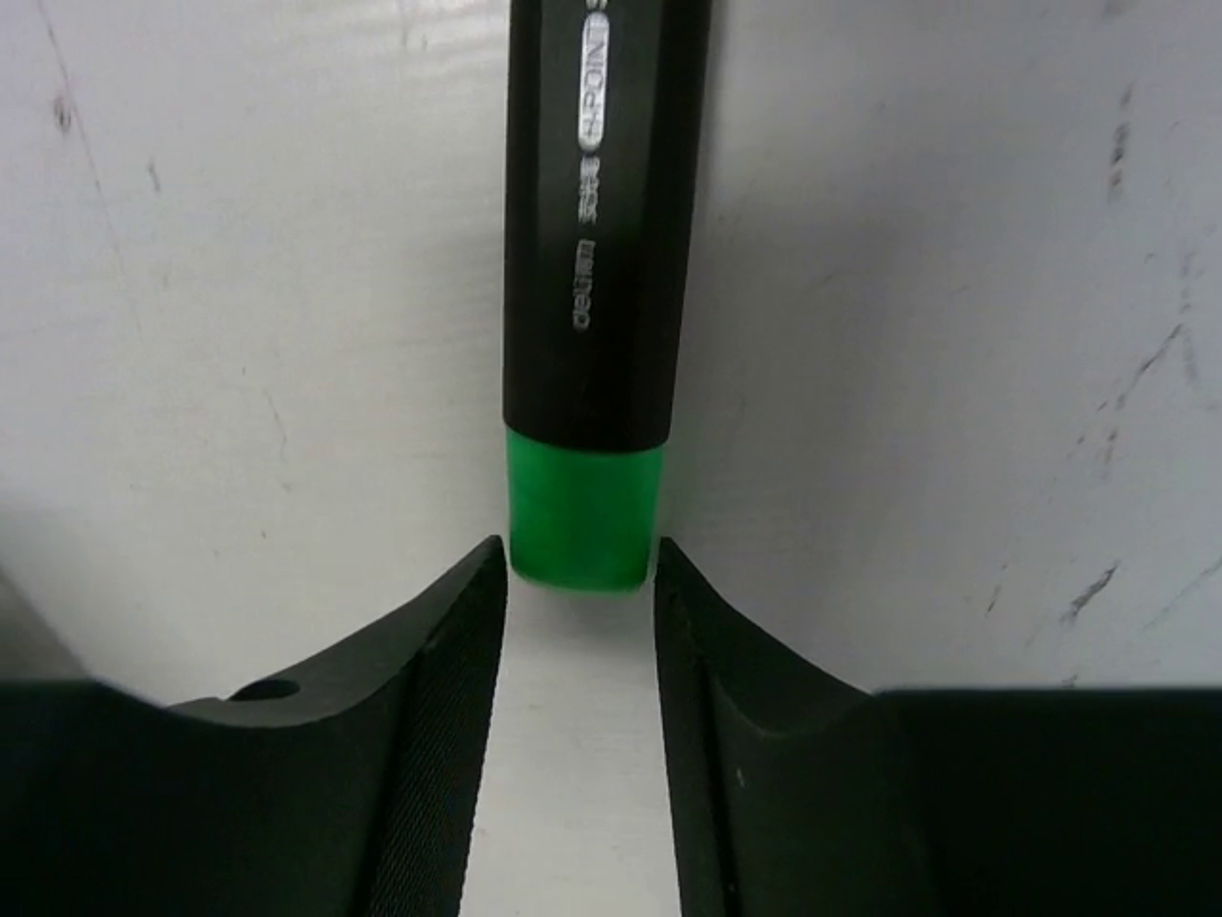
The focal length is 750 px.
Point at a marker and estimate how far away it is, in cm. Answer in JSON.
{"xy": [604, 71], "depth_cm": 9.1}
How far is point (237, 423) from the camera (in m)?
0.15
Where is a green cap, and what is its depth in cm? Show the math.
Pixel: (583, 507)
Endpoints: (511, 506), (653, 522)
Apparent size = √((653 - 511)² + (522 - 506)²) = 143 px
True size ≈ 2.5 cm
Distance from the camera = focal length · true size / apparent size = 750 · 2.5 / 143 = 13.1 cm
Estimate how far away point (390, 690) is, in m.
0.08
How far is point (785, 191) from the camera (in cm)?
10.5
